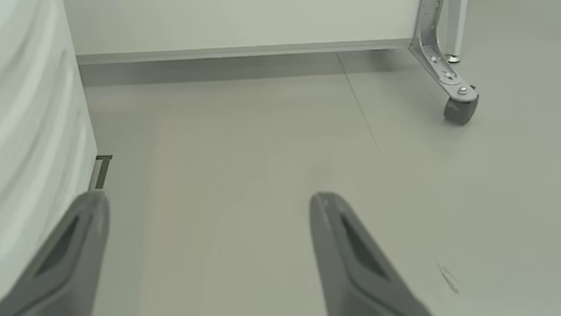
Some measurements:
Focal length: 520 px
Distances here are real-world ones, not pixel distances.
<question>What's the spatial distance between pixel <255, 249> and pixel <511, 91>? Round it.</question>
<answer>63 centimetres</answer>
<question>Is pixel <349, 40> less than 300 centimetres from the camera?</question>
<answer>yes</answer>
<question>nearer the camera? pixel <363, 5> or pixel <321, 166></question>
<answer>pixel <321, 166></answer>
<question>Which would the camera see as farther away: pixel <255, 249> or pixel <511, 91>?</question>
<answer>pixel <511, 91></answer>
